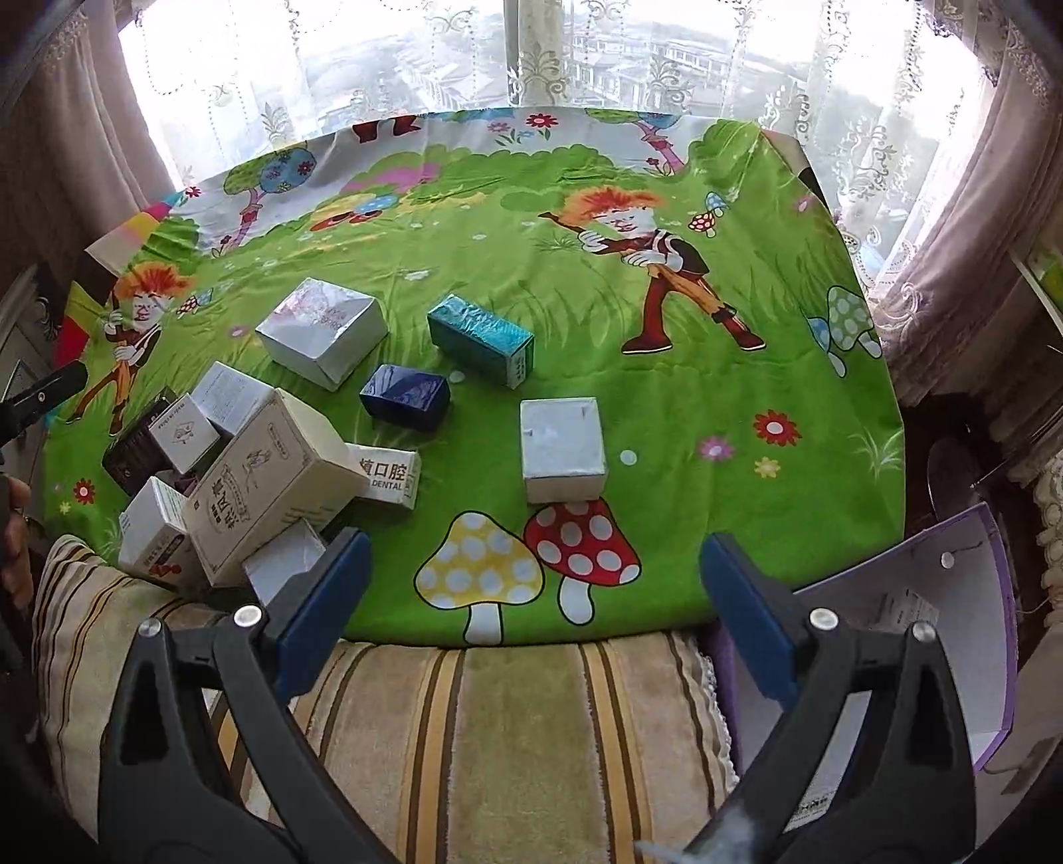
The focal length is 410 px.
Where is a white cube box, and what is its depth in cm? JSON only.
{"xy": [562, 445], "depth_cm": 19.7}
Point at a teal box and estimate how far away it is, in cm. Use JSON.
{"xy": [481, 339], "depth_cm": 24.1}
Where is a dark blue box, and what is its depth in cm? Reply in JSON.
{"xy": [405, 395], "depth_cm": 22.9}
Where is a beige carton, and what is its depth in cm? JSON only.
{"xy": [272, 484], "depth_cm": 15.5}
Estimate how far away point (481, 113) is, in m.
0.481
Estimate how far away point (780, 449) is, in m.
0.228
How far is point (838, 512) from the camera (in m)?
0.202
